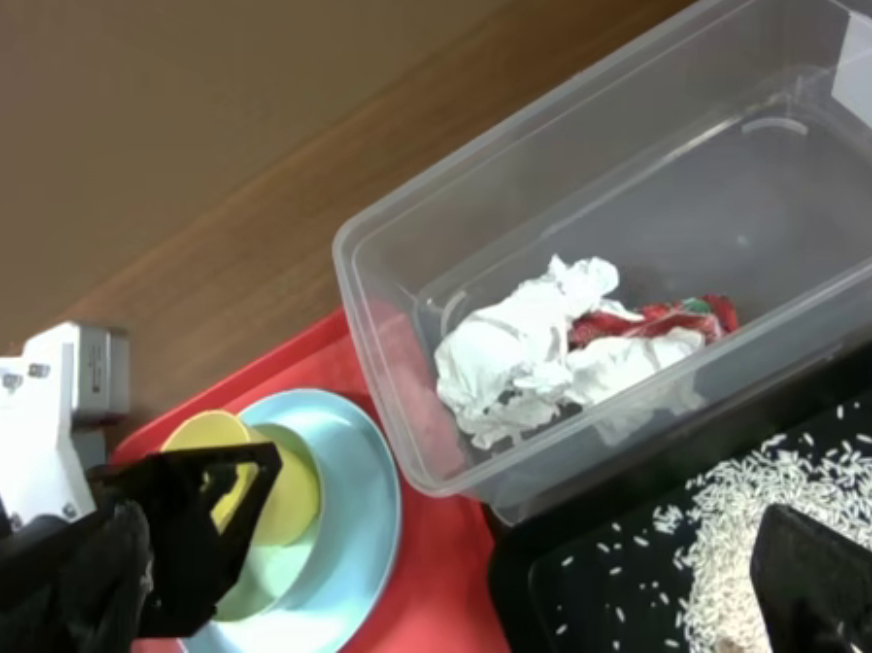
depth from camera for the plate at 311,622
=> I'd estimate 14.8 inches.
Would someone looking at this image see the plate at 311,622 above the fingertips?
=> No.
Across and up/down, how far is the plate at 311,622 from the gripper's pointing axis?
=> Move 3.3 inches to the left and 10.3 inches down.
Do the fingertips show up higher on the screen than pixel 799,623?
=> Yes.
